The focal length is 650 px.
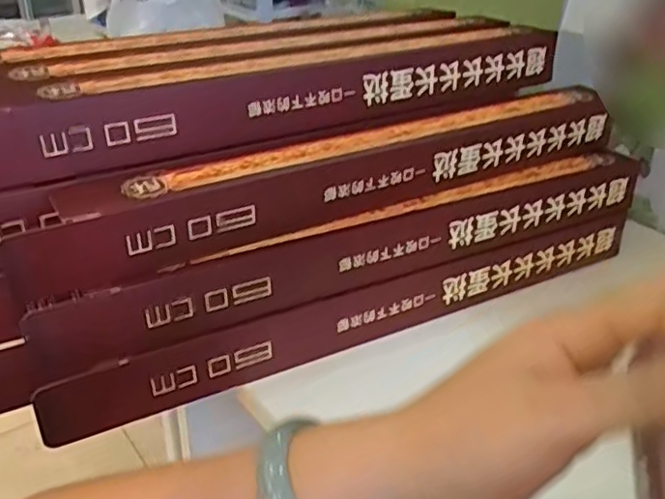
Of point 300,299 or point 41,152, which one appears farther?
point 300,299

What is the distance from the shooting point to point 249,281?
56.3 centimetres

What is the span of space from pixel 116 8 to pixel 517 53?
0.74 meters

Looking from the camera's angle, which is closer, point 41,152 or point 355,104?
point 41,152

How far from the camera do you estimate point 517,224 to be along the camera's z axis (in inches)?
27.38

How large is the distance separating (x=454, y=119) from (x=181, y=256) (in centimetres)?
32.2

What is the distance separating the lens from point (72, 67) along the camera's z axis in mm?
609

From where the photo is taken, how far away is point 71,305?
49.0 cm

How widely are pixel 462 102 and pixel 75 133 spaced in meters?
0.42

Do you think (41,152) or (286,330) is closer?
(41,152)

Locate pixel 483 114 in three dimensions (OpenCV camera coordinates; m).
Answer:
(0.163, -0.145, 0.700)

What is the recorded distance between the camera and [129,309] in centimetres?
51.4

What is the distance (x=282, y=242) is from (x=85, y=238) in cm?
17.2

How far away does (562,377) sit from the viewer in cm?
22.9

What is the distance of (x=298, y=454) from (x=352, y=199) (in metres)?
0.36

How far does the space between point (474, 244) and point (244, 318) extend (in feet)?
0.85

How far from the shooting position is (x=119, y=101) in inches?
21.08

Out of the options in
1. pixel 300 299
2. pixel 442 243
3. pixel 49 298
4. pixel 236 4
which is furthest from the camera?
pixel 236 4

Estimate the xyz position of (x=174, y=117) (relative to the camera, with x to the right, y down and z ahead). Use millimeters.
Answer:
(-137, -115, 564)

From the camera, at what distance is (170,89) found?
1.861 ft

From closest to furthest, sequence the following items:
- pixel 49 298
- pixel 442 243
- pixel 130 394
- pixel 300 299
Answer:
pixel 49 298 → pixel 130 394 → pixel 300 299 → pixel 442 243

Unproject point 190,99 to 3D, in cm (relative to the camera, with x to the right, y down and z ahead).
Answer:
(-12.5, -13.3, 57.5)

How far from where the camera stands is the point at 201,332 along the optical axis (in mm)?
552
